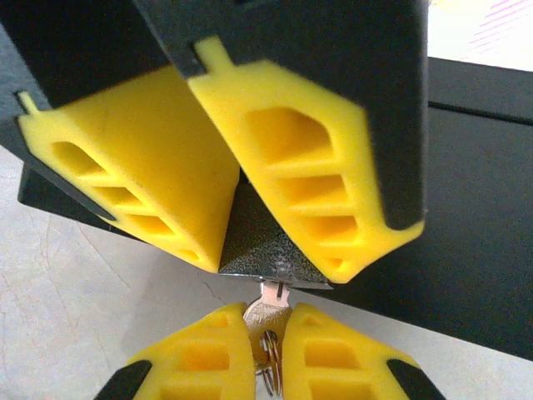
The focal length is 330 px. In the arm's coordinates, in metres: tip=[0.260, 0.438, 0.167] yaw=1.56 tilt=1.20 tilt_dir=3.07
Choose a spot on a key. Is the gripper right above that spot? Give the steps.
Key: pixel (268, 315)
Spot straight below the gripper: (267, 324)
Gap right in the image ≈ 0.000 m
Gap up in the image ≈ 0.001 m
Image right, in the arm's axes = (cos(yaw), sin(yaw)) = (cos(1.56), sin(1.56)) = (0.011, 1.000)
Image up, in the arm's axes = (-sin(yaw), cos(yaw)) = (-1.000, 0.011)
Move = gap right · image right + gap up · image up = 0.000 · (0.011, 1.000) + 0.001 · (-1.000, 0.011) = (-0.001, 0.000) m
Target = tip + move = (0.260, 0.438) + (-0.001, 0.000) = (0.259, 0.438) m
Distance to move = √((-0.001)² + 0.000²) = 0.001 m
Lined up (within 0.02 m)? 0.001 < 0.02, so yes
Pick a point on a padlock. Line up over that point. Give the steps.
Padlock: pixel (265, 246)
Spot straight below the gripper: (267, 324)
Gap right in the image ≈ -0.003 m
Gap up in the image ≈ 0.016 m
Image right, in the arm's axes = (cos(yaw), sin(yaw)) = (cos(1.56), sin(1.56)) = (0.011, 1.000)
Image up, in the arm's axes = (-sin(yaw), cos(yaw)) = (-1.000, 0.011)
Move = gap right · image right + gap up · image up = -0.003 · (0.011, 1.000) + 0.016 · (-1.000, 0.011) = (-0.016, -0.003) m
Target = tip + move = (0.260, 0.438) + (-0.016, -0.003) = (0.244, 0.435) m
Distance to move = √((-0.016)² + (-0.003)²) = 0.016 m
Lined up before the move (within 0.02 m)? 0.016 < 0.02, so yes
